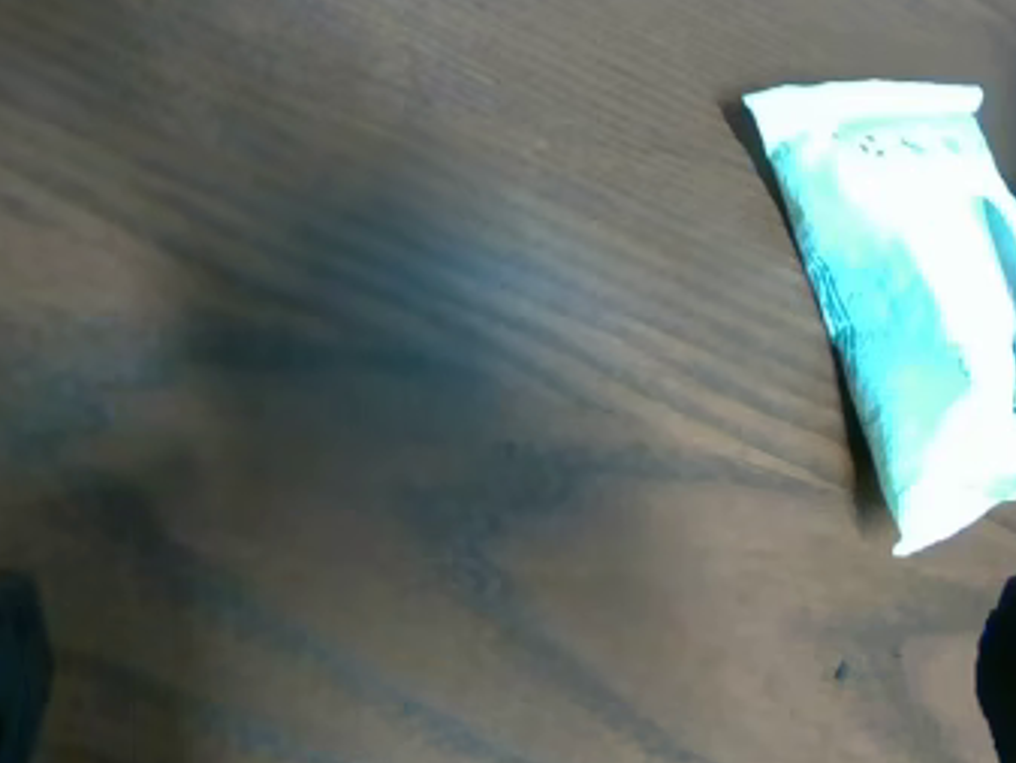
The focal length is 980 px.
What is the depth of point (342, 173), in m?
0.223
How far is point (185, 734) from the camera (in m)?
0.174
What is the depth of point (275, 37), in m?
0.228
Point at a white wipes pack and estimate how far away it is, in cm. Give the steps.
Location: (918, 245)
Opposite edges: (867, 82), (1006, 499)
Size in pixels = sqrt((1006 - 867)^2 + (499 - 82)^2) = 440 px
Actual size: about 11.5 cm
Distance = focal length * actual size / size in pixels = 980 * 11.5 / 440 = 25.6 cm
